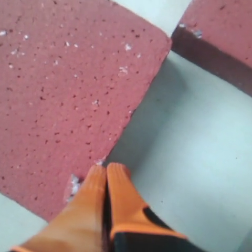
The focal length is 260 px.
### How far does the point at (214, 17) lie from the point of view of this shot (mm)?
129 mm

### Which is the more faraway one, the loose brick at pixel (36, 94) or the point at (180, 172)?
The point at (180, 172)

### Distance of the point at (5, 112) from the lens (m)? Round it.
0.14 m

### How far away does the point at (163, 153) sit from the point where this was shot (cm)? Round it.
19 cm

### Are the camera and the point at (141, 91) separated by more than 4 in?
Yes

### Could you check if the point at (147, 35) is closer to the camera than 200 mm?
Yes

